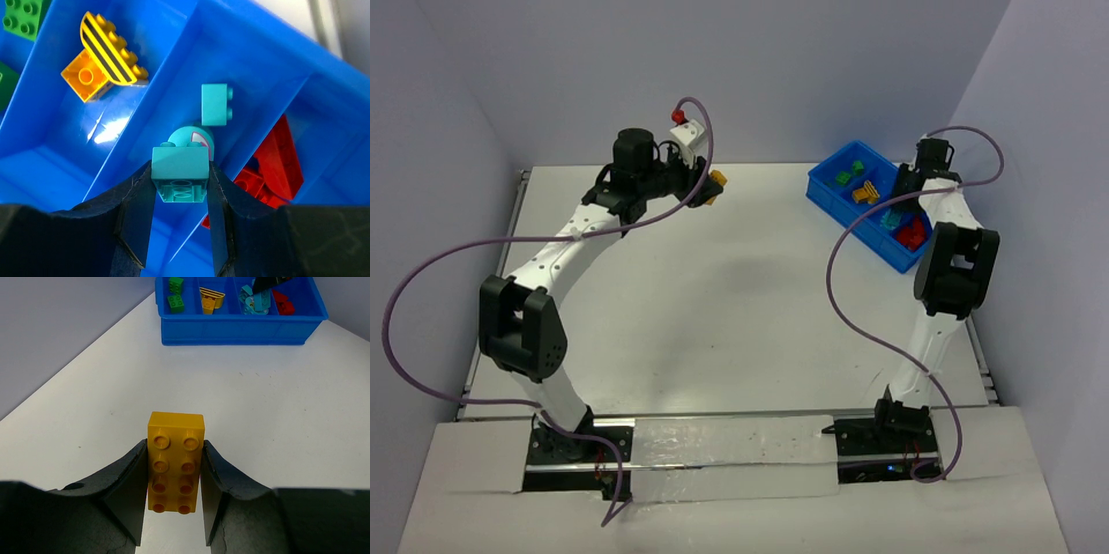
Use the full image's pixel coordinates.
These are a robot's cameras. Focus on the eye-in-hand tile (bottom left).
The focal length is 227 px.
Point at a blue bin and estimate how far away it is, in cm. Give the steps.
Location: (237, 328)
Edges: (158, 311), (326, 311)
Size in the image = 326 - 158 = 168 px
Physical size ≈ 34.6 cm
Depth = focal length * physical size / size in the image = 227 * 34.6 / 168 = 46.8 cm
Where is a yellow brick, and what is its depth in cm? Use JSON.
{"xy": [175, 462], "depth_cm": 13.0}
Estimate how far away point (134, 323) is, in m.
0.52
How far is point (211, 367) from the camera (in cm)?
48.5
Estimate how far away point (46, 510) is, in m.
0.04
